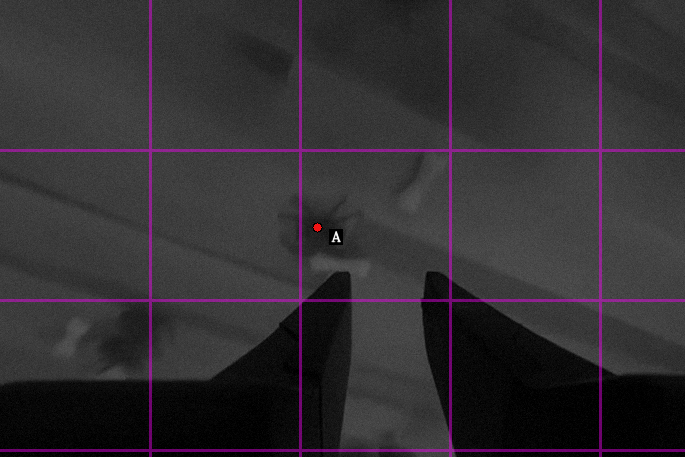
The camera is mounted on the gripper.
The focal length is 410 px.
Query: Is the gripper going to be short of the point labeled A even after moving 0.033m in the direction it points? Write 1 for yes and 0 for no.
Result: 1
